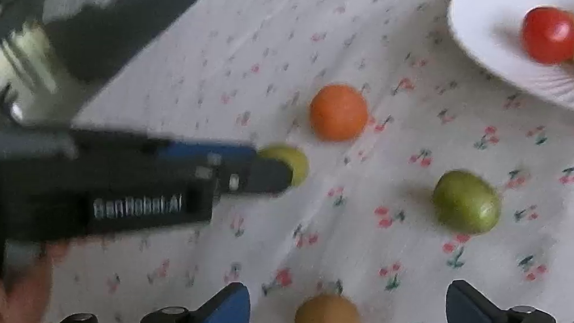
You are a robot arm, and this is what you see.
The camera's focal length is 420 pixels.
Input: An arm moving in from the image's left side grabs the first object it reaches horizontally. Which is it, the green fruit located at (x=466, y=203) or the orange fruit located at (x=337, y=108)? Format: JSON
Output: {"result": "the orange fruit"}
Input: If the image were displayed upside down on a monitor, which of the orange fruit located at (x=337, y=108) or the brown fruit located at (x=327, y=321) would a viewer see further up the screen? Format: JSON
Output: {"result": "the brown fruit"}
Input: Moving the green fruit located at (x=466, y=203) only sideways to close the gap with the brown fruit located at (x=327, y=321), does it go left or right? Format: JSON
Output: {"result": "left"}
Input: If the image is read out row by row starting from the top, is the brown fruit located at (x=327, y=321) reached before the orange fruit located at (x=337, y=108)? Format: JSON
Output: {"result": "no"}
